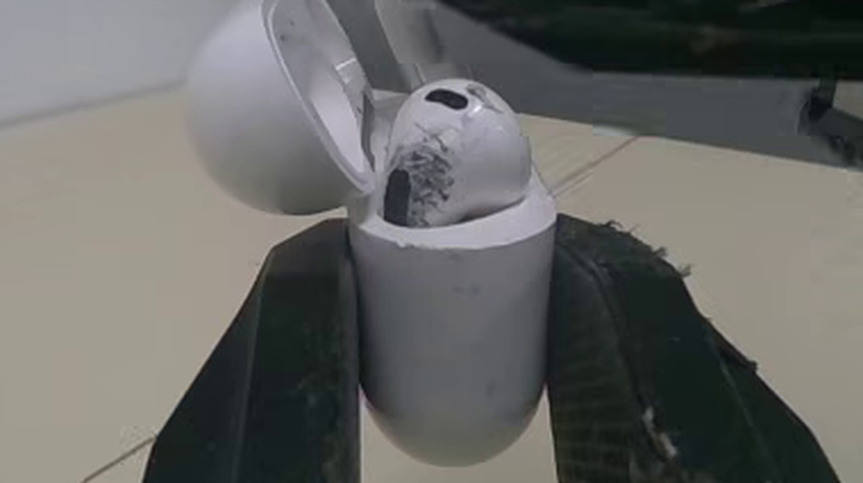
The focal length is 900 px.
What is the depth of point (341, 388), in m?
0.067
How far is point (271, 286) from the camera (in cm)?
7.6
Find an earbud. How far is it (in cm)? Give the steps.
Pixel: (457, 166)
Opposite edges: (387, 153), (530, 153)
Size in the image = 530 - 387 = 143 px
Physical size: about 1.3 cm
Distance from the camera = focal length * physical size / size in the image = 900 * 1.3 / 143 = 8.2 cm
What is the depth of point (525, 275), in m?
0.081
